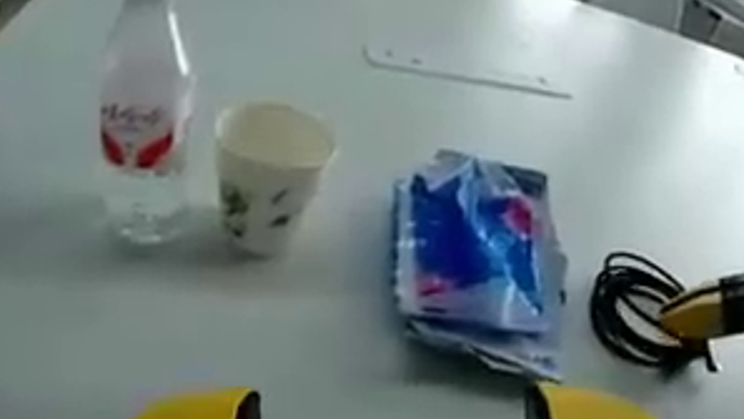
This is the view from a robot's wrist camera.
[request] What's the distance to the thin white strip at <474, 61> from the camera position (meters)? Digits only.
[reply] 0.705
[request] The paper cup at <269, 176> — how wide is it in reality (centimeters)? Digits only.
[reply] 6.1
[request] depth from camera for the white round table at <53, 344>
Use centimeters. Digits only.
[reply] 22.9
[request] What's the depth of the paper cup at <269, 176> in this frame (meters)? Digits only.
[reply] 0.286
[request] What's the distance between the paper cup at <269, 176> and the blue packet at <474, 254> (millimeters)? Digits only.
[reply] 131
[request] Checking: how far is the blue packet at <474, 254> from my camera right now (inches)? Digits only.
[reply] 12.5
